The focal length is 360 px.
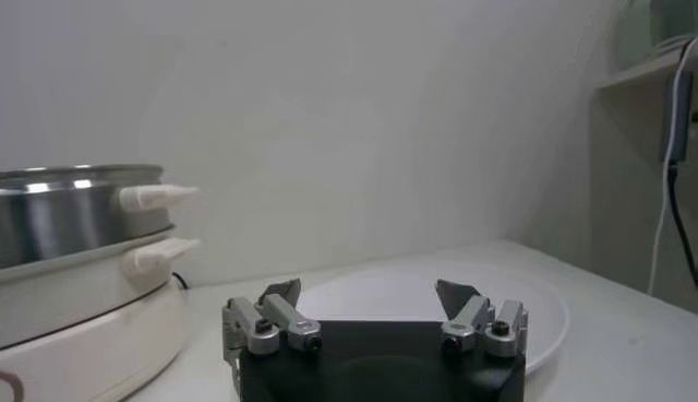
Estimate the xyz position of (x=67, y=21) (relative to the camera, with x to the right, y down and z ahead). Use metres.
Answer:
(-0.532, -0.337, 0.660)

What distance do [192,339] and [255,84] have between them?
1.503 ft

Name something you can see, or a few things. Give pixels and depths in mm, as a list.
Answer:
- steamer (67, 201): 296 mm

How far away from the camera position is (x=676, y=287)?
28.55 inches

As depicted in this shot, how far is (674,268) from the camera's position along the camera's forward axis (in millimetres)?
724

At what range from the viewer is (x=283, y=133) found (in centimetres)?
68.9

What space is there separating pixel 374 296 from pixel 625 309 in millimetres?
283

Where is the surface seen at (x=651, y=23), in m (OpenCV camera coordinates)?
(0.555, -0.332, 0.659)

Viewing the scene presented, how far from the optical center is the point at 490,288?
0.45 m

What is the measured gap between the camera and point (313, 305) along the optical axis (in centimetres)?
45.1

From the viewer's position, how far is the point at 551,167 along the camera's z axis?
0.74 meters

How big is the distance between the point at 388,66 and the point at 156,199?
1.658 ft

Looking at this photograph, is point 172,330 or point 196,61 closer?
point 172,330

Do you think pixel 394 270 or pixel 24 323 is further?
pixel 394 270

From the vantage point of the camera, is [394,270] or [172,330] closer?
[172,330]

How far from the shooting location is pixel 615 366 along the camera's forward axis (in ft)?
0.95

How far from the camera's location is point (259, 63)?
67.8 centimetres

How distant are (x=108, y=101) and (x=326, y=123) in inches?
16.41
